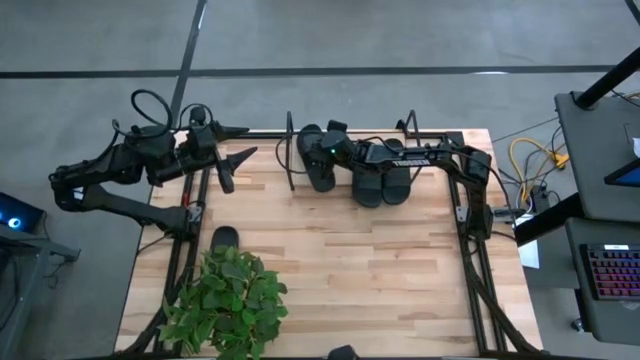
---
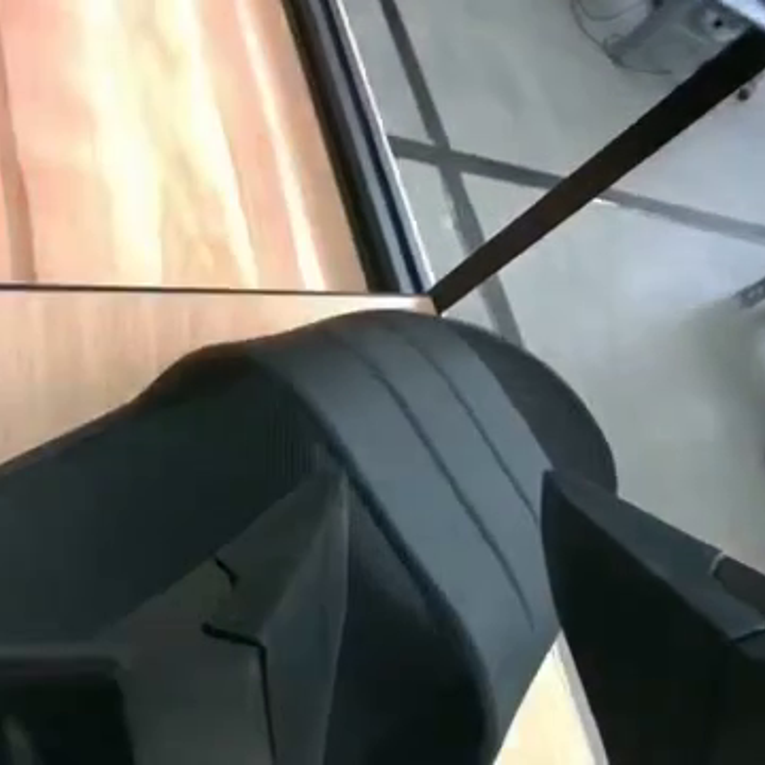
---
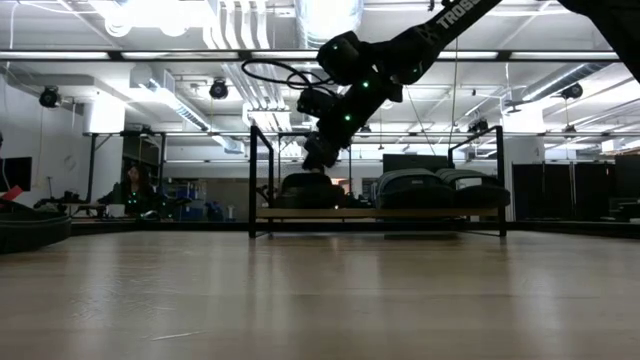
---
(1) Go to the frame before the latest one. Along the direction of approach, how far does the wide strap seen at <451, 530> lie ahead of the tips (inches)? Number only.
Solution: 1.0
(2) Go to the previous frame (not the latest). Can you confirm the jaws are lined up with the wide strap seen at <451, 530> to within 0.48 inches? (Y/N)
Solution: N.
